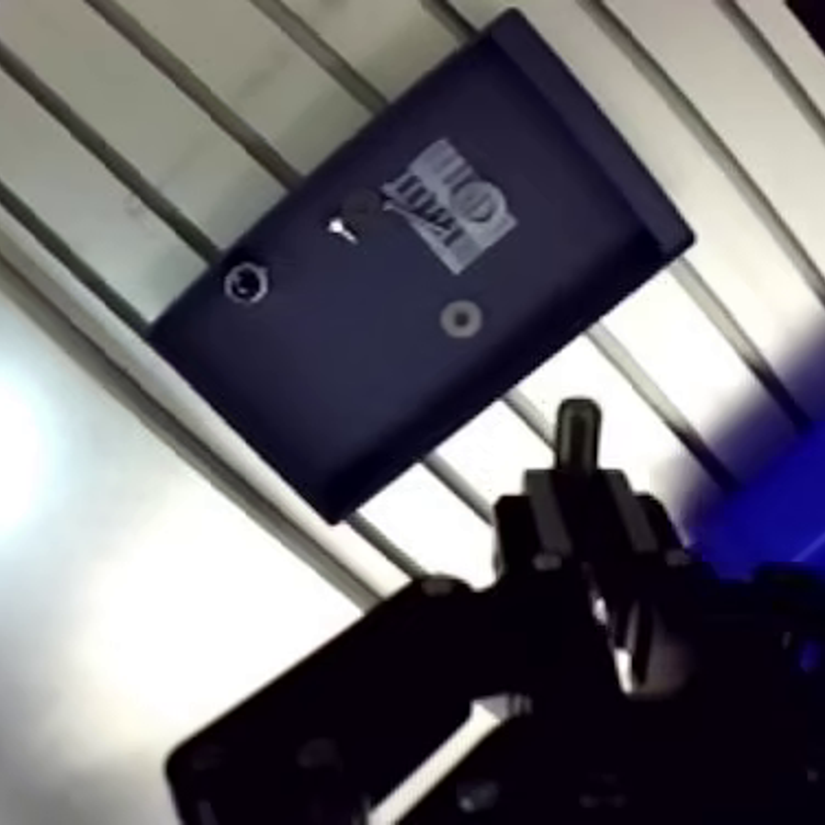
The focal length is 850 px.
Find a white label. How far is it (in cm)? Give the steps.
Pixel: (444, 198)
Edges: (410, 163), (491, 247)
Size in the image = sqrt((491 - 410)^2 + (247 - 163)^2) = 117 px
Actual size ≈ 5.1 cm
Distance from the camera = focal length * actual size / size in the image = 850 * 5.1 / 117 = 37.1 cm
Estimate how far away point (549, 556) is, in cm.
14.0
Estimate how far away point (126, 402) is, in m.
0.383
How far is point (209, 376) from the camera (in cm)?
38.0
